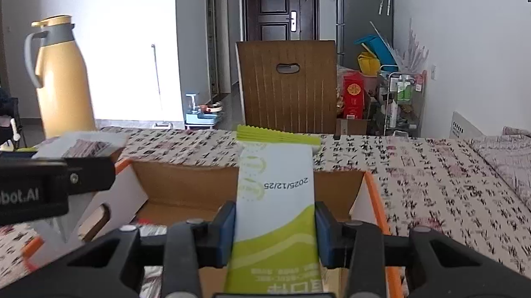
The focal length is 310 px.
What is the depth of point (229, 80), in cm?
411.4
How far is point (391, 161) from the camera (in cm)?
54.7
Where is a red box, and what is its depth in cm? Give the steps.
Location: (354, 86)
Edge pixels: (353, 73), (353, 118)
Apparent size = 118 - 73 = 45 px
Real size ≈ 28.8 cm
Distance = focal length · real size / apparent size = 310 · 28.8 / 45 = 198.4 cm
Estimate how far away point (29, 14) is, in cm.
268.0
